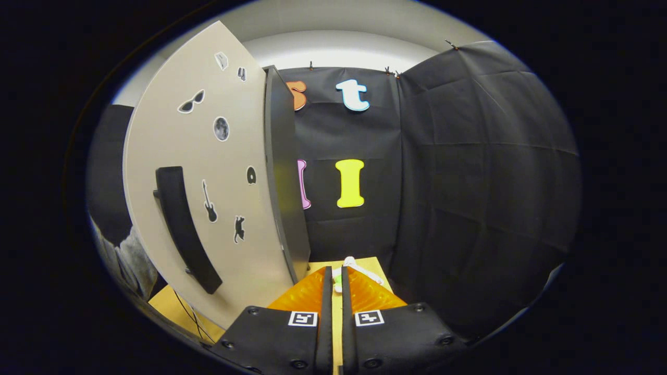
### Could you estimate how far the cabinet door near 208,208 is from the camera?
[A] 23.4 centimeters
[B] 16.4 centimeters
[B]

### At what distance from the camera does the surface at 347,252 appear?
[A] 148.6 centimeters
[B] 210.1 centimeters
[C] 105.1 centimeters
[C]

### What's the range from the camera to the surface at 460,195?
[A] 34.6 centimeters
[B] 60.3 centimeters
[B]

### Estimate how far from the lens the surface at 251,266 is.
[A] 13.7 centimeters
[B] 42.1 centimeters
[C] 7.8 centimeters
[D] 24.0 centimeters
[D]

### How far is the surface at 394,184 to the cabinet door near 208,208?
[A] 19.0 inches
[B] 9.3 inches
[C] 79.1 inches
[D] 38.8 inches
[D]

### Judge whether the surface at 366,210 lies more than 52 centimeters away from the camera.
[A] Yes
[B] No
[A]

